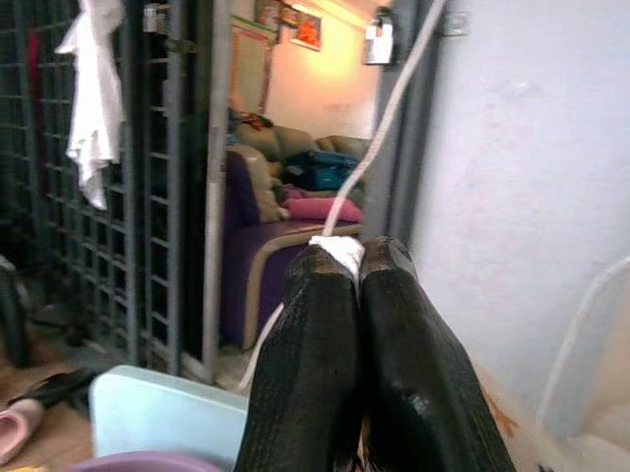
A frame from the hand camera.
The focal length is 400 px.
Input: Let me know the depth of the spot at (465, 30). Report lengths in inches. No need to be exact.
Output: Roughly 25 in.
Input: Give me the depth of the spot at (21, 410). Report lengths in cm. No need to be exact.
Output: Roughly 110 cm.
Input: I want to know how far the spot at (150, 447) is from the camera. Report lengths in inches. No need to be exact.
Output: Roughly 20 in.
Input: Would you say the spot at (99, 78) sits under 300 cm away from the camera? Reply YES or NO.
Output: YES.
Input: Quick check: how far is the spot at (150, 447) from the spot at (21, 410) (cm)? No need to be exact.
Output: Roughly 89 cm.
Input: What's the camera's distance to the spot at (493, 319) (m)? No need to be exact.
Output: Roughly 0.68 m.
